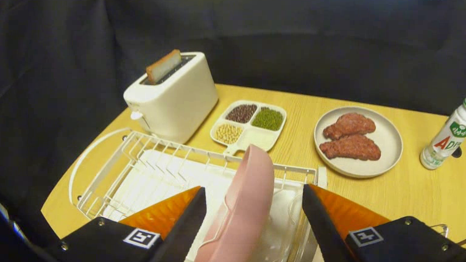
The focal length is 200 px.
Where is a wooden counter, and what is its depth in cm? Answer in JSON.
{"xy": [410, 191], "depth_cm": 28.1}
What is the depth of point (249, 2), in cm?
49.3
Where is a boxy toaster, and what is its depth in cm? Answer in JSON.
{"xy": [175, 97], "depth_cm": 39.9}
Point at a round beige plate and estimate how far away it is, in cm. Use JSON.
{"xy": [388, 145], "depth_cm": 38.0}
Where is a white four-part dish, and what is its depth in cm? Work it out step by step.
Position in the image: (249, 127)
Opposite edges: (212, 127), (282, 127)
Apparent size = 282 - 212 = 70 px
Actual size ≈ 17.4 cm
Depth = focal length × actual size / apparent size = 200 × 17.4 / 70 = 49.7 cm
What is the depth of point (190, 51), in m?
0.66
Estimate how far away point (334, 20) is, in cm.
45.4
